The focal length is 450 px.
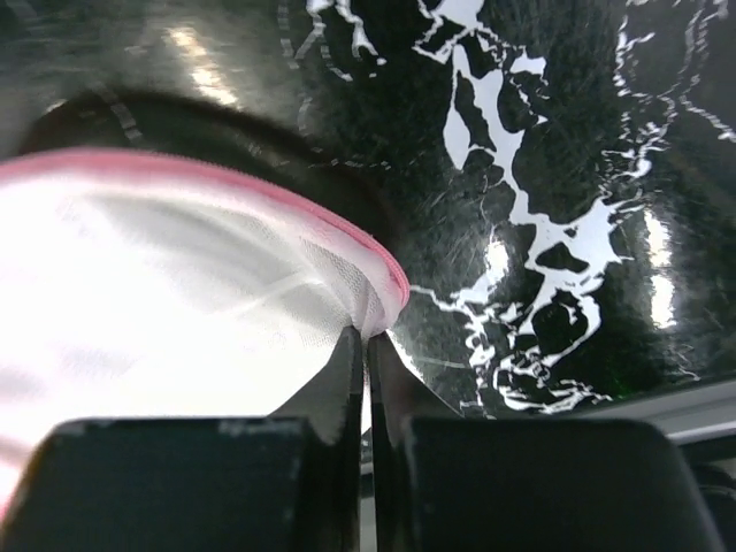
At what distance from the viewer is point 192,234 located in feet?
0.415

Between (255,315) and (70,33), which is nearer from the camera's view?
(70,33)

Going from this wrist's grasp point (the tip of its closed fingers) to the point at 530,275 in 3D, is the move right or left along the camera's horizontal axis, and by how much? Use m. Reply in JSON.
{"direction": "right", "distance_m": 0.053}

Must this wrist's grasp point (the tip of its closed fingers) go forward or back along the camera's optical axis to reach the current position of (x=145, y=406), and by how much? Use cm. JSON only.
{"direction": "forward", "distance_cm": 2.9}

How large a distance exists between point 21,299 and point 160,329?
4.3 centimetres

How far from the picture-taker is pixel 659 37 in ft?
0.323

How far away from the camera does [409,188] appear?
0.124 m

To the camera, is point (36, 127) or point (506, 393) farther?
point (506, 393)

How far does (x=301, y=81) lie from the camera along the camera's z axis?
0.343 ft

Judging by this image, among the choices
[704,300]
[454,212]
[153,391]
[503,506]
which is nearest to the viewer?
[503,506]

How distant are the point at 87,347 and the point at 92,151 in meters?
0.078

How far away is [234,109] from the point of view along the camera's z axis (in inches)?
4.30

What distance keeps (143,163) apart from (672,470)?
120mm

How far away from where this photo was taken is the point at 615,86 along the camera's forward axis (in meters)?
0.106

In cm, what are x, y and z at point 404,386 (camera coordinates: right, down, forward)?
(0.7, 2.2, 9.5)

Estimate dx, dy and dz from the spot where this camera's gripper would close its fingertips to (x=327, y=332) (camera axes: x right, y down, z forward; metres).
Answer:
(-0.013, -0.002, 0.002)

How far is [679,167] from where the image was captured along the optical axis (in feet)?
0.392

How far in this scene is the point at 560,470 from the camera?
0.104 feet

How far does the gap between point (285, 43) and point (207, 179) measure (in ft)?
0.125

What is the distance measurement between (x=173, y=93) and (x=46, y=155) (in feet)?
0.126

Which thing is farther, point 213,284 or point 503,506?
point 213,284

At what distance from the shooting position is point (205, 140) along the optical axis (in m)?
0.114

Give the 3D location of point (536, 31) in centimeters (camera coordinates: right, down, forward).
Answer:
(3.6, -5.5, 9.8)

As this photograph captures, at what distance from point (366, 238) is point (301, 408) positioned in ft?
0.190

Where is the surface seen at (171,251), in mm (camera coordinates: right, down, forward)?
(-58, -9, 130)

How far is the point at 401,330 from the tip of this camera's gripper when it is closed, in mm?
18

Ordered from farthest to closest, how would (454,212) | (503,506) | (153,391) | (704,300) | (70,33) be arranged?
1. (153,391)
2. (704,300)
3. (454,212)
4. (70,33)
5. (503,506)
